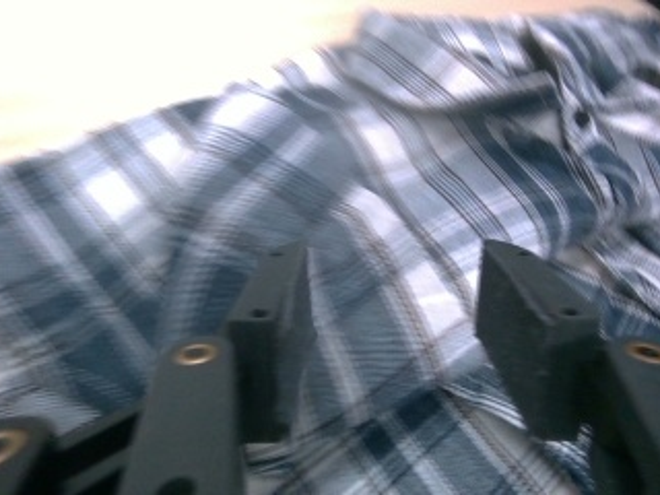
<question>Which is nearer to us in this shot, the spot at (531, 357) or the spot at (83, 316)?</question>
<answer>spot at (531, 357)</answer>
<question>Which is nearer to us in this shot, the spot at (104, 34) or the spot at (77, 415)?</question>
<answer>spot at (77, 415)</answer>
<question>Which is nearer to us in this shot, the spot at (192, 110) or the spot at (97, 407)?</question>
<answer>spot at (97, 407)</answer>
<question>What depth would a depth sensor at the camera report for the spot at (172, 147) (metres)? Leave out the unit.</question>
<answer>0.212</answer>
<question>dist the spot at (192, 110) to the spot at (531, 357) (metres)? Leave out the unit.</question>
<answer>0.205</answer>
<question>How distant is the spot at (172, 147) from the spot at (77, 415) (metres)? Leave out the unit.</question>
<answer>0.121</answer>
